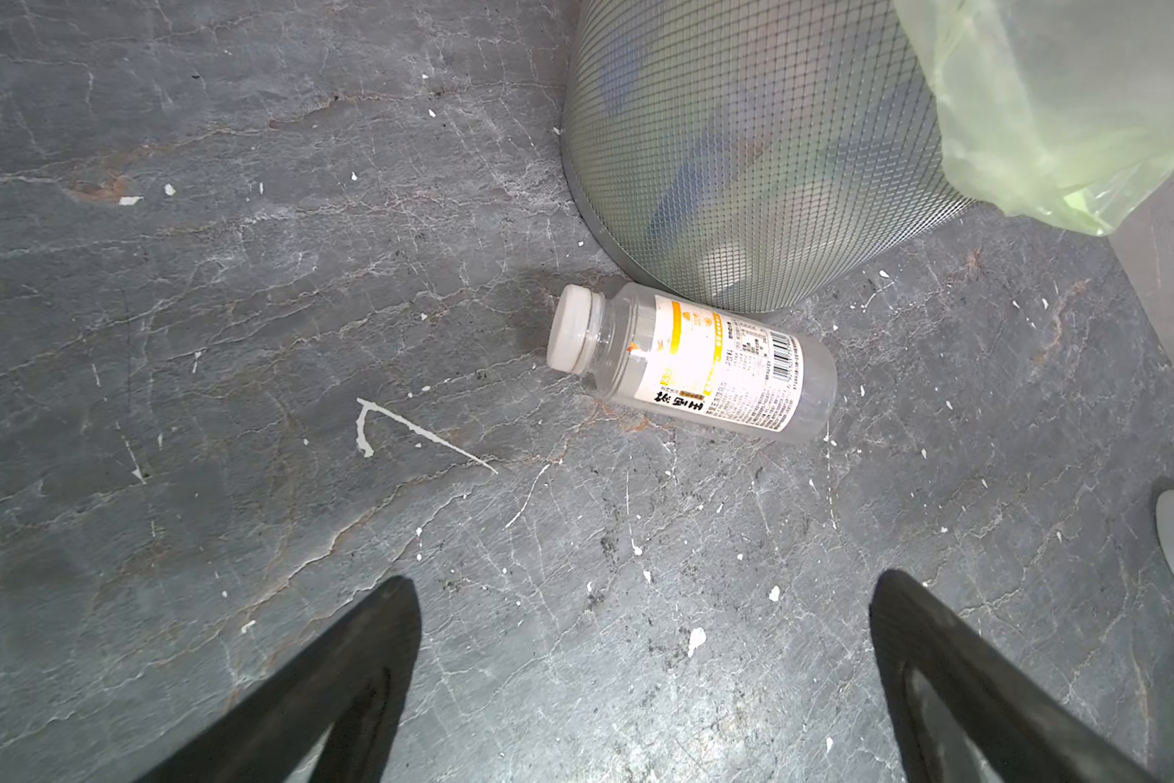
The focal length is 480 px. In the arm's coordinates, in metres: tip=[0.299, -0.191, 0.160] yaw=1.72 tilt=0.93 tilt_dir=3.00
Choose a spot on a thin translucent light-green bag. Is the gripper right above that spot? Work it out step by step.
Thin translucent light-green bag: at (1124, 57)
Going straight down, the gripper lands at: (530, 579)
Error right in the image: about 0.088 m
Error up in the image: about 0.103 m
Image right, in the arm's axes = (cos(yaw), sin(yaw)) = (cos(1.72), sin(1.72)) = (-0.149, 0.989)
Image up, in the arm's axes = (-sin(yaw), cos(yaw)) = (-0.989, -0.149)
Move = error right * image right + error up * image up = 0.088 * (-0.149, 0.989) + 0.103 * (-0.989, -0.149) = (-0.115, 0.072) m
Goal = tip + move = (0.299, -0.191) + (-0.115, 0.072) = (0.184, -0.119) m
Length of the move = sqrt((-0.115)^2 + 0.072^2) = 0.136 m
Lined up (within 0.02 m)? 0.136 >= 0.02, so no
